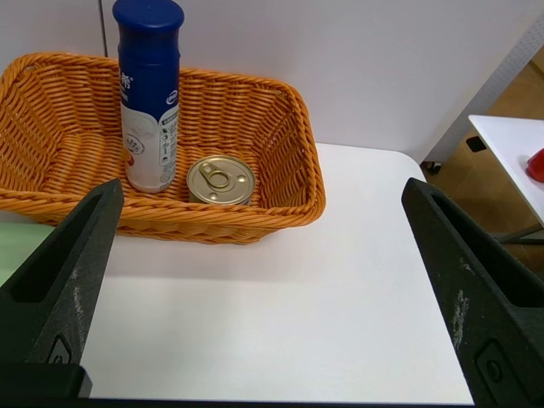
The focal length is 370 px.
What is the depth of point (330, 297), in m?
0.361
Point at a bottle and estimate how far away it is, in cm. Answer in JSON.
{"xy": [149, 18], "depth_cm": 24.7}
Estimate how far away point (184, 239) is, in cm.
37.1
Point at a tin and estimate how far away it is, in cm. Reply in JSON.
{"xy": [220, 176], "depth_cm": 36.6}
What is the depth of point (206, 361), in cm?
30.4
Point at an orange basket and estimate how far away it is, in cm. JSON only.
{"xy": [38, 149], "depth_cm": 37.3}
